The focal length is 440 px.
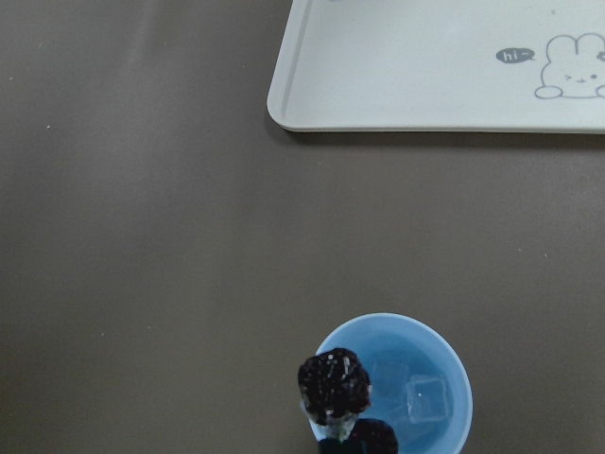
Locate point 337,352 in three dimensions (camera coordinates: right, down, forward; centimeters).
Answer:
(1.3, 5.0, 17.1)

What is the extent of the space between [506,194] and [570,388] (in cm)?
13.1

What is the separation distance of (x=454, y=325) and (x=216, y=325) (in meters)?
0.171

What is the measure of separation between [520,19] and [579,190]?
163mm

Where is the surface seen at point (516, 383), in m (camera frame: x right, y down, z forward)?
(0.129, 0.096, 0.265)

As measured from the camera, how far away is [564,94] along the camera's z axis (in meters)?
0.329

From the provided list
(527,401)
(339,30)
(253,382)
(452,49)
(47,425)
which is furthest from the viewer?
(339,30)

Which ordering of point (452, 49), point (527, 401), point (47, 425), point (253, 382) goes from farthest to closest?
point (452, 49) → point (47, 425) → point (253, 382) → point (527, 401)

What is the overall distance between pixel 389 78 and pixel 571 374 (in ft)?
0.855

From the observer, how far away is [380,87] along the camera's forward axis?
0.377 m

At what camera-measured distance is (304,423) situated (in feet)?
0.945

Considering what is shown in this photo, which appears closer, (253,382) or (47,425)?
(253,382)

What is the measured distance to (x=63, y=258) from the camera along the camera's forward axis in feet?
1.301

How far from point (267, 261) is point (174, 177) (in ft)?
0.425

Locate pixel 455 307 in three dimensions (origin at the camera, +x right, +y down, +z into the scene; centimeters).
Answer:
(10.1, 5.5, 29.2)

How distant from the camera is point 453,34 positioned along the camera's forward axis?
37.8cm

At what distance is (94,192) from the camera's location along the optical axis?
419 mm

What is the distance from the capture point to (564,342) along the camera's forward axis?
267 millimetres

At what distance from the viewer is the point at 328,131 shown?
370mm

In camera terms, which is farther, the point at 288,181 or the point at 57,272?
the point at 57,272

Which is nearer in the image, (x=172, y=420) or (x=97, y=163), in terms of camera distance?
(x=172, y=420)

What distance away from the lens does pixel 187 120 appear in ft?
1.389

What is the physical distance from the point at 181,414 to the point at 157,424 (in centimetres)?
1.9
